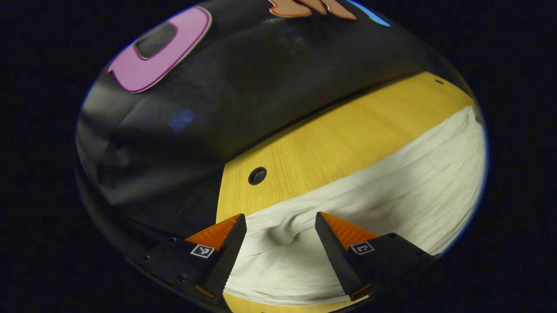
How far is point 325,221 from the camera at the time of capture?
12.0 centimetres

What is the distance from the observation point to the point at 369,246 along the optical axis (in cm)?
6.2

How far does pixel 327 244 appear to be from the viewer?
98mm

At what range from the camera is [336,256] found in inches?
2.87

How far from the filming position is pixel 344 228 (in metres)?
0.100
